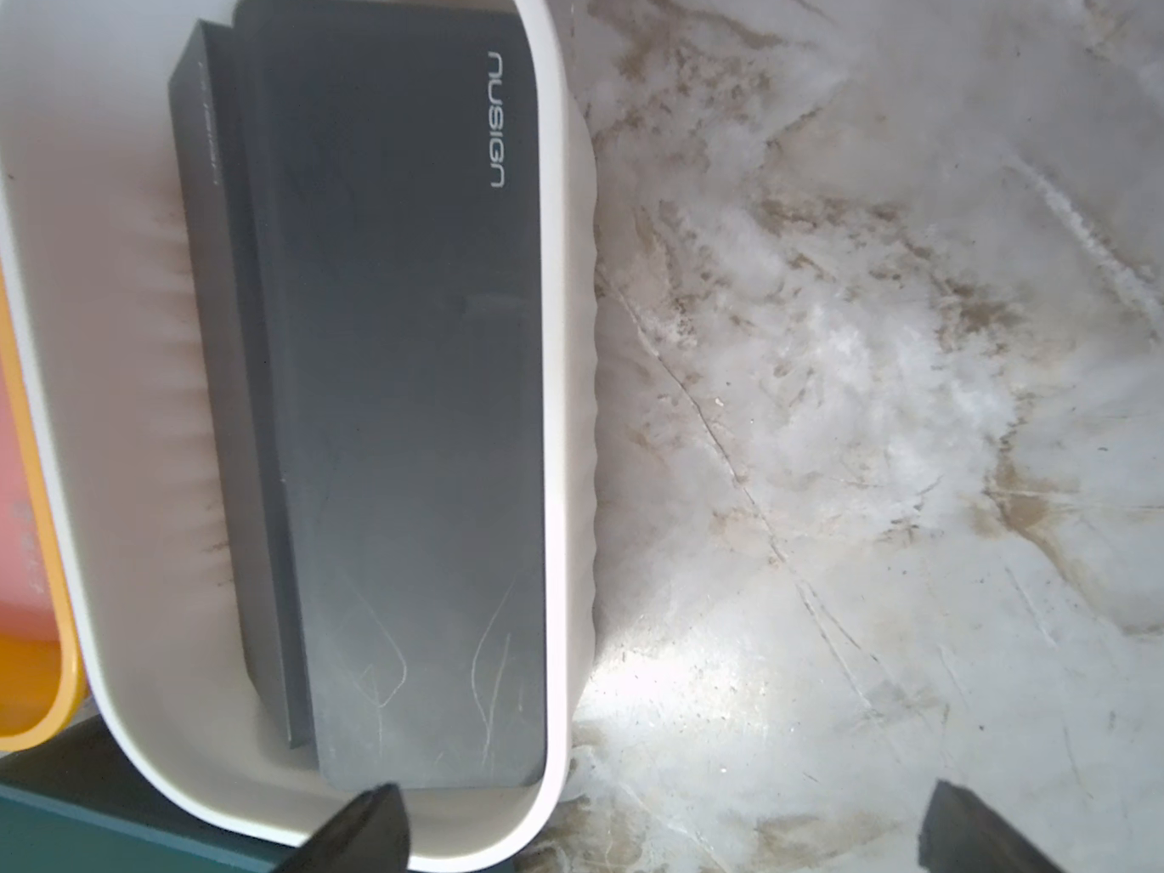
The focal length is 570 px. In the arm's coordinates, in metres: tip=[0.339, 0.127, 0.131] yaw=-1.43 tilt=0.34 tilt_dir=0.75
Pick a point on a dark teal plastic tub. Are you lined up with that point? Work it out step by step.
Dark teal plastic tub: pixel (70, 779)
Going straight down, the gripper lands at: (736, 580)
Gap right in the picture ≈ -0.236 m
Gap up in the picture ≈ -0.070 m
Picture right, in the arm's axes = (cos(yaw), sin(yaw)) = (cos(-1.43), sin(-1.43)) = (0.140, -0.990)
Picture up, in the arm's axes = (-sin(yaw), cos(yaw)) = (0.990, 0.140)
Move = gap right × picture right + gap up × picture up = -0.236 × (0.140, -0.990) + (-0.070) × (0.990, 0.140) = (-0.102, 0.224) m
Goal = tip + move = (0.339, 0.127) + (-0.102, 0.224) = (0.237, 0.351) m
Length of the move = √((-0.102)² + 0.224²) = 0.246 m
Lined up (within 0.02 m)? 0.246 ≥ 0.02, so no
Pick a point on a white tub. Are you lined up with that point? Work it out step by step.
White tub: pixel (76, 53)
Going straight down, the gripper lands at: (736, 580)
Gap right in the picture ≈ -0.181 m
Gap up in the picture ≈ 0.148 m
Picture right, in the arm's axes = (cos(yaw), sin(yaw)) = (cos(-1.43), sin(-1.43)) = (0.140, -0.990)
Picture up, in the arm's axes = (-sin(yaw), cos(yaw)) = (0.990, 0.140)
Move = gap right × picture right + gap up × picture up = -0.181 × (0.140, -0.990) + 0.148 × (0.990, 0.140) = (0.121, 0.200) m
Goal = tip + move = (0.339, 0.127) + (0.121, 0.200) = (0.460, 0.327) m
Length of the move = √(0.121² + 0.200²) = 0.234 m
Lined up (within 0.02 m)? 0.234 ≥ 0.02, so no
